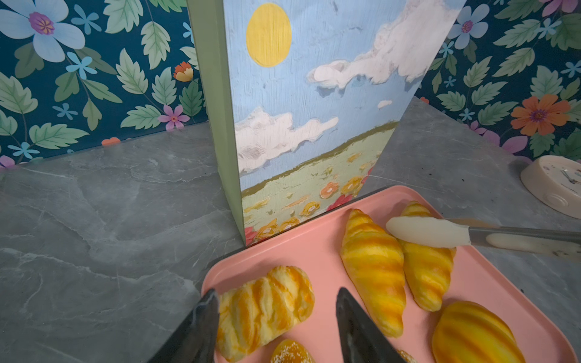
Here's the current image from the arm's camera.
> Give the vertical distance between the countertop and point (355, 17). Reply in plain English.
Point (355, 17) is 25.0 cm above the countertop.
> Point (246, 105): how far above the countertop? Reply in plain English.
Point (246, 105) is 20.8 cm above the countertop.
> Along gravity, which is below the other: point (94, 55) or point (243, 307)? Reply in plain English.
The one that's lower is point (243, 307).
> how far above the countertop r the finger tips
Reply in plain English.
To bring its tips level with the countertop, the hand must descend 17.7 cm.
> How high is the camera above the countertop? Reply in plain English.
The lens's height over the countertop is 28.1 cm.
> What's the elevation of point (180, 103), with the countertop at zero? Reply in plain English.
Point (180, 103) is 3.4 cm above the countertop.
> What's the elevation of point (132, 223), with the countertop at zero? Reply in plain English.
Relative to the countertop, the height of point (132, 223) is 0.0 cm.
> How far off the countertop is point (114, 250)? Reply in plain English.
Relative to the countertop, the height of point (114, 250) is 0.0 cm.
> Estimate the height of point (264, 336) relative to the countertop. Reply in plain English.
Point (264, 336) is 4.1 cm above the countertop.
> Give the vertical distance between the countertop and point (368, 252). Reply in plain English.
Relative to the countertop, the height of point (368, 252) is 4.8 cm.
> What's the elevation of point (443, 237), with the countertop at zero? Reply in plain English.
Point (443, 237) is 8.1 cm above the countertop.
